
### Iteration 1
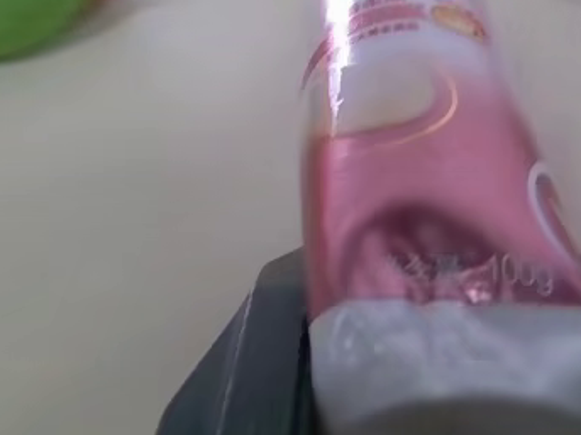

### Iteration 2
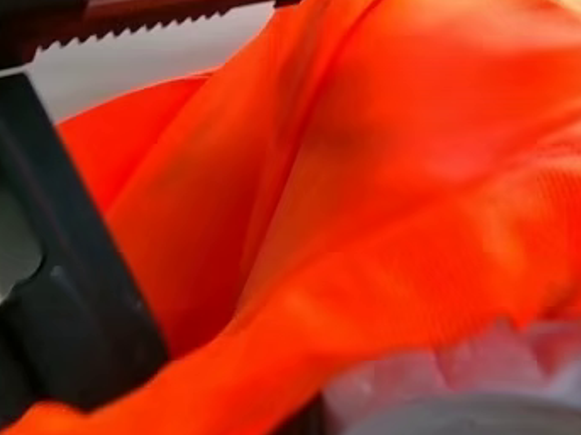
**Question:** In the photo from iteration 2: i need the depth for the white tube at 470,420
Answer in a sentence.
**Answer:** The white tube at 470,420 sits about 0.062 m away.

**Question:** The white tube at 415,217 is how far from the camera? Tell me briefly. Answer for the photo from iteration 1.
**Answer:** Approximately 0.065 m.

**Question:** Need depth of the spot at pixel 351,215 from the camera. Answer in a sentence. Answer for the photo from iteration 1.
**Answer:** The depth is 0.068 m.

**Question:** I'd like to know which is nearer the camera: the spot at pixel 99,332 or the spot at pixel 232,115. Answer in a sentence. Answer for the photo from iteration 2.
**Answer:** The closer one is the spot at pixel 99,332.

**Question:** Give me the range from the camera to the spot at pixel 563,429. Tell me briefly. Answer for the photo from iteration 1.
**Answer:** Approximately 0.058 m.

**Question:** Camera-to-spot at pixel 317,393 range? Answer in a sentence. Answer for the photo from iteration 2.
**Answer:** That's 0.063 m.

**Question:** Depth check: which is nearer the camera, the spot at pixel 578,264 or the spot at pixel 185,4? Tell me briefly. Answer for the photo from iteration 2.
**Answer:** Going with the spot at pixel 578,264.

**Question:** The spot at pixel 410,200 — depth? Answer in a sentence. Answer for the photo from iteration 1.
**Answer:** It's 0.066 m away.

